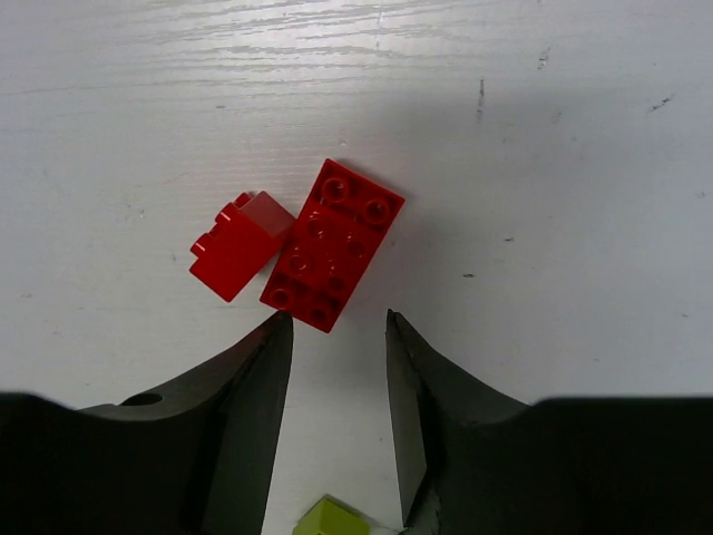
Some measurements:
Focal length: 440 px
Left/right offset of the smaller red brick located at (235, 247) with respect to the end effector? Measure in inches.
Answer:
1.4 inches to the left.
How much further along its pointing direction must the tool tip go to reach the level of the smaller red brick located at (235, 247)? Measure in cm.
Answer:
~2.3 centimeters.
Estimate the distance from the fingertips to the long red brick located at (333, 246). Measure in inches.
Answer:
~1.2 inches.
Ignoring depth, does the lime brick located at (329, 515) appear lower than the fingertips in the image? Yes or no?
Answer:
Yes.
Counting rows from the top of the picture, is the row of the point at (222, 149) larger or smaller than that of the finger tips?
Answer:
Smaller.
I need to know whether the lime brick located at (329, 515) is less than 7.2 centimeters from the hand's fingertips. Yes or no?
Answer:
No.
